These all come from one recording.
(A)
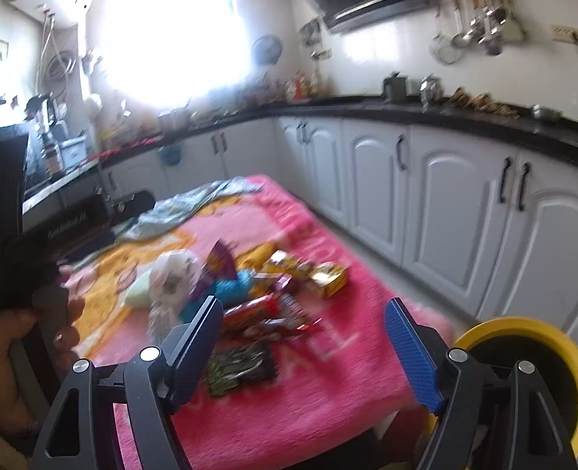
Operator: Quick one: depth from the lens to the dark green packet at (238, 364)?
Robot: It's about 248 millimeters away.
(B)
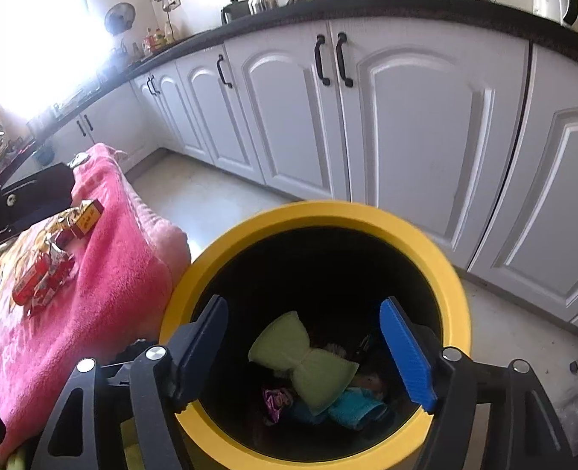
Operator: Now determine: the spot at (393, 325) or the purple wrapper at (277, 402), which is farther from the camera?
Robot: the purple wrapper at (277, 402)
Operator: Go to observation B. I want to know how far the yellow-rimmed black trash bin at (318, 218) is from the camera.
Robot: Close to 283 millimeters.
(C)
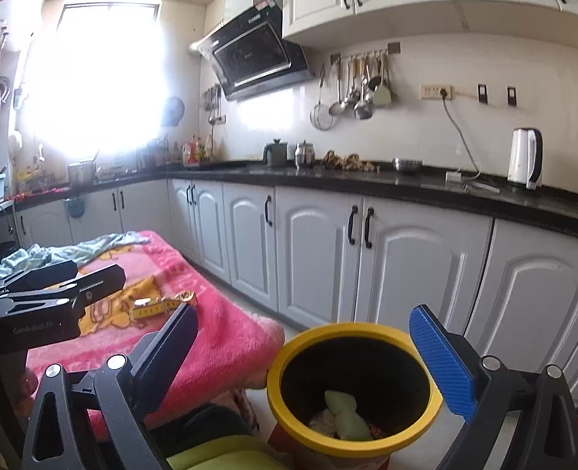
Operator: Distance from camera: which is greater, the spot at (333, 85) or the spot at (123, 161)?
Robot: The spot at (123, 161) is further away.
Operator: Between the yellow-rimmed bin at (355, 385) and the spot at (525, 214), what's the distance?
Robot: Roughly 555 millimeters.
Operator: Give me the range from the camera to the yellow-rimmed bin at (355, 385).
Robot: It's roughly 475 millimeters from the lens.
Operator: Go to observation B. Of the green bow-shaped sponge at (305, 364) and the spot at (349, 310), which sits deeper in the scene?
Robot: I'd go with the spot at (349, 310).
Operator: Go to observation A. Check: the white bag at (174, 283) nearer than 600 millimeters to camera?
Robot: yes
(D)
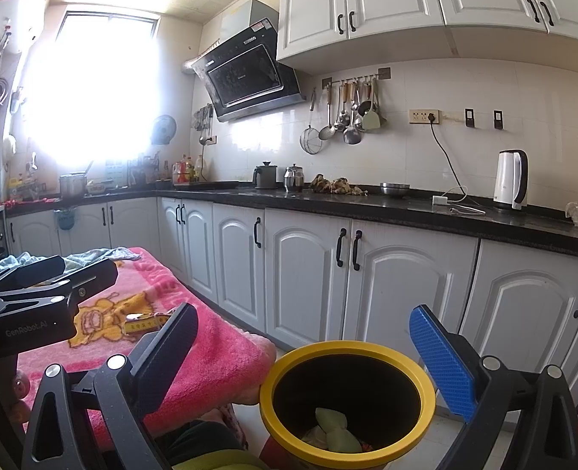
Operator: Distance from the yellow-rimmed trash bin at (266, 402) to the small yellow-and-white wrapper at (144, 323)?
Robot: Close to 244 millimeters.
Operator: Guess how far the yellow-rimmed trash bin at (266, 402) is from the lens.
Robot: The yellow-rimmed trash bin at (266, 402) sits about 321 millimeters away.
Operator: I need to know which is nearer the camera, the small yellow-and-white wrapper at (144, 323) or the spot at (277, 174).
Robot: Pretty sure it's the small yellow-and-white wrapper at (144, 323).
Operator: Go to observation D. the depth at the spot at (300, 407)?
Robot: The spot at (300, 407) sits about 431 millimeters away.
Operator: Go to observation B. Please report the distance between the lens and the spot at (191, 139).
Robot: Estimated at 1270 millimeters.
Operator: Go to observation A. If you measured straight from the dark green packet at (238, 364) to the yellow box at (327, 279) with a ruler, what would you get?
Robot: Straight line: 154 millimeters.
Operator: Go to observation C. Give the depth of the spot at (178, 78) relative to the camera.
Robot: That's 2155 millimeters.
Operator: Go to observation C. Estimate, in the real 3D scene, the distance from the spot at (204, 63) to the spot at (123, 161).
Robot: Somewhere around 1303 millimeters.
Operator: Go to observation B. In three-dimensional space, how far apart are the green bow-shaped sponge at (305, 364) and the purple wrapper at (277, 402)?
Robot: roughly 73 millimeters
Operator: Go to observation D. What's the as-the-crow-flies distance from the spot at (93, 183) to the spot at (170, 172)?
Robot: About 806 millimeters.
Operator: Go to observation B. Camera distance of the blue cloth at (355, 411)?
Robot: Maybe 252 millimeters.
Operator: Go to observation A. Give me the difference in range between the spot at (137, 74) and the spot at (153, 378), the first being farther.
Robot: Around 1520 millimeters deeper.
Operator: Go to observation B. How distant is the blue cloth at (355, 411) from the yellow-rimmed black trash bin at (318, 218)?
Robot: Estimated: 234 millimeters.
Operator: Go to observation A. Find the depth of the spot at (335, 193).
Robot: Maybe 1372 millimeters.
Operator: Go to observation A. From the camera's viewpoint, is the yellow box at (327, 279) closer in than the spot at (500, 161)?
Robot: yes
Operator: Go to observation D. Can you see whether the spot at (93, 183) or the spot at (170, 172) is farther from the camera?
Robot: The spot at (170, 172), it's more distant.
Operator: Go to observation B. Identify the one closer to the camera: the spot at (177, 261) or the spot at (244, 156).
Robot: The nearer one is the spot at (177, 261).
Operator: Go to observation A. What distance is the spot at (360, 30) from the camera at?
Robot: 1319 millimeters.
